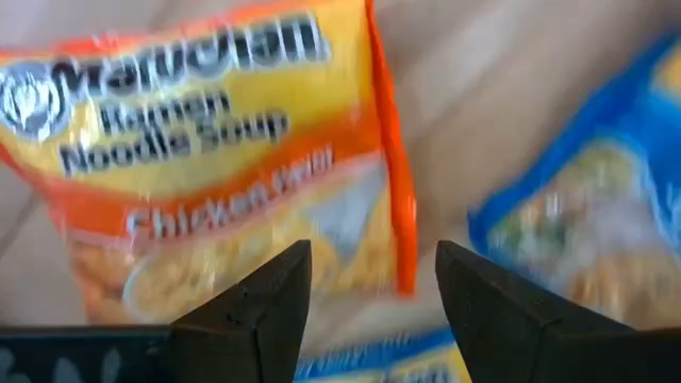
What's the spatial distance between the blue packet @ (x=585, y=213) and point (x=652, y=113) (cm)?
3.8 centimetres
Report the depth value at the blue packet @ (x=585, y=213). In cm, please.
12.6 centimetres
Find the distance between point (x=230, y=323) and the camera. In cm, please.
5.8 centimetres
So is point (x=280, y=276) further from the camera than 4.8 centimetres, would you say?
Yep
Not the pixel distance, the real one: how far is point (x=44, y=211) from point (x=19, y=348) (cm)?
15.0 centimetres
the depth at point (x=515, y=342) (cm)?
6.5 centimetres
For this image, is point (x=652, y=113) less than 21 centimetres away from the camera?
Yep
